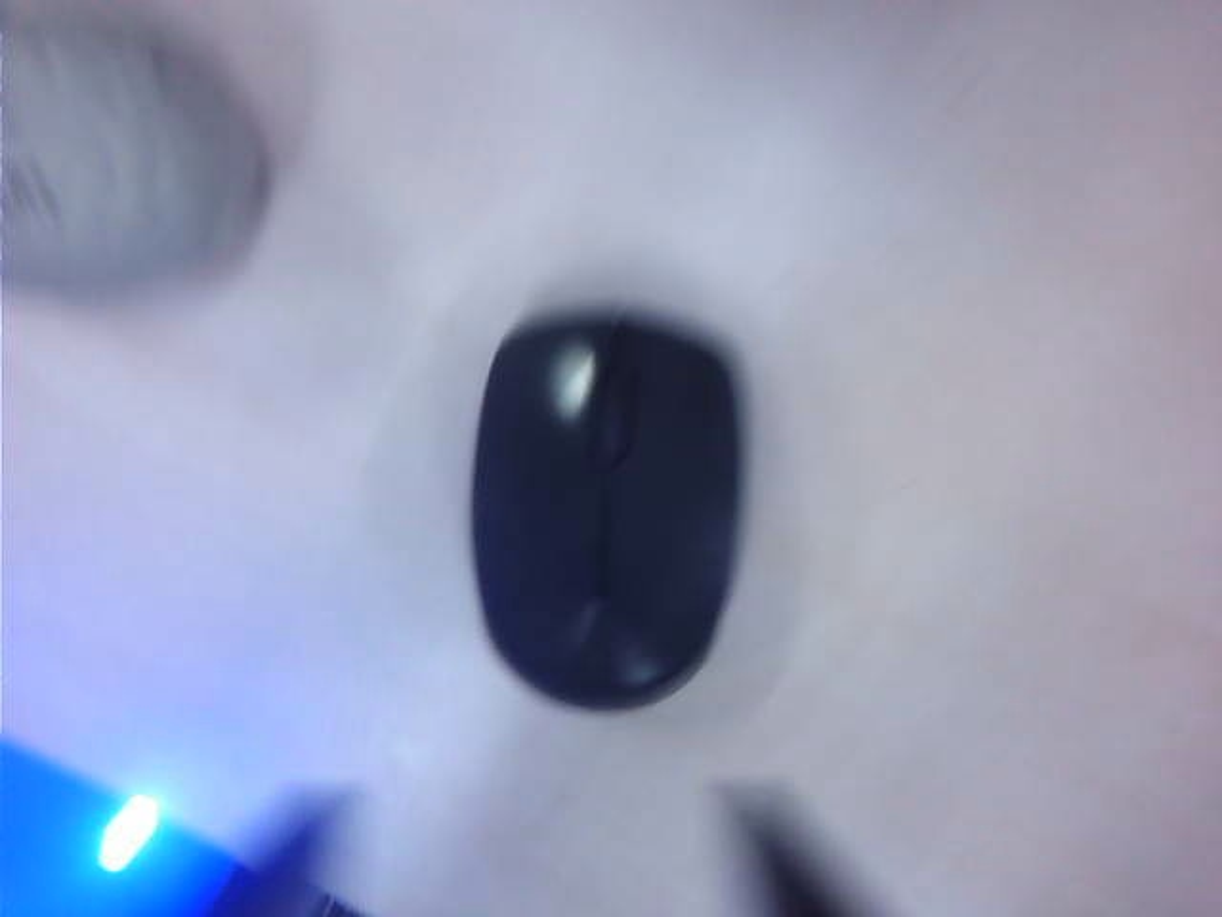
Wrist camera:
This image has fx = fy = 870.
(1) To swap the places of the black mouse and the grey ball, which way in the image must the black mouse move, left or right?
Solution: left
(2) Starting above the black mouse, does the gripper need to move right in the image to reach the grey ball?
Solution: no
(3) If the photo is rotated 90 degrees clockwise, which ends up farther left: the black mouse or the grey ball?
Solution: the black mouse
